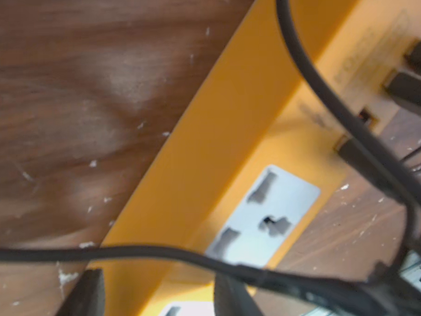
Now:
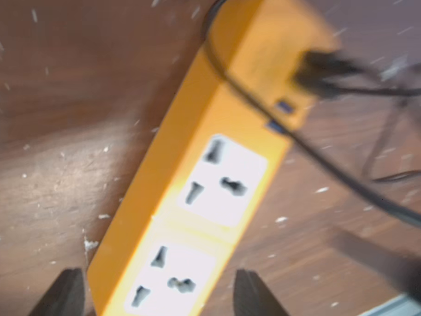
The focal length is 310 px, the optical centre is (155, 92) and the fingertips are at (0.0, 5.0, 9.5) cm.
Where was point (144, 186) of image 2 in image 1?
[150, 219]
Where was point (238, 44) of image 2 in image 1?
[335, 28]
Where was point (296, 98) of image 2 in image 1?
[378, 108]
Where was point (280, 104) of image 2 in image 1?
[359, 120]
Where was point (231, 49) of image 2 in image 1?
[321, 35]
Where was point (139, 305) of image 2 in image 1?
out of view
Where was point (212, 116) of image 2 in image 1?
[269, 141]
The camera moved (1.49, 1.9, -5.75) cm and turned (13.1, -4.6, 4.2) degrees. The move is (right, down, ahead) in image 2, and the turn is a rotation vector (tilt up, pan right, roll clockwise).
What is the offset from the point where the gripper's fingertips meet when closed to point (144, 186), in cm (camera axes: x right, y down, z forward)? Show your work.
Match in image 1: (150, 219)
Lens distortion: small
With the camera's turn undone = (150, 219) rotated by (-13.1, 4.6, -4.2) degrees = (189, 312)
Disparity in y = 312 - 186 = 126 px
Pixels from centre = 312 - 92 = 220 px
Depth = (focal length × move down - pixels from centre × move ahead) / disparity = (310 × 1.9 - 220 × (-5.75)) / 126 = (589 - (-1265)) / 126 = 1854 / 126 = 14.7 cm
Right of the camera ≈ -0.5 cm
Down from the camera ≈ 4.1 cm
Offset = (right, down, depth) - fingertips = (-0.5, 4.1, 14.7) - (0.0, 5.0, 9.5) = (-0.5, -0.9, 5.2) cm
If I closed now, would that point be between the fingertips? no
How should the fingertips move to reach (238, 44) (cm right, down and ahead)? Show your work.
Match in image 1: (335, 28)
Lens distortion: small
With the camera's turn undone = (335, 28) rotated by (-13.1, 4.6, -4.2) degrees = (362, 84)
Disparity in x = 362 - 238 = 124 px
Pixels from centre = 362 - 155 = 207 px
Depth = (focal length × move right - pixels from centre × move ahead) / disparity = (310 × 1.49 - 207 × (-5.75)) / 124 = (461.9 - (-1190.25)) / 124 = 1652.15 / 124 = 13.3 cm
Right of the camera = (x - centre x) × depth / focal length = (238 - 155) × 13.3 / 310 = 3.6 cm
Down from the camera = (y - centre y) × depth / focal length = (44 - 92) × 13.3 / 310 = -2.1 cm
Offset = (right, down, depth) - fingertips = (3.6, -2.1, 13.3) - (0.0, 5.0, 9.5) = (3.6, -7.1, 3.8) cm
If I closed now, would that point be between the fingertips? no
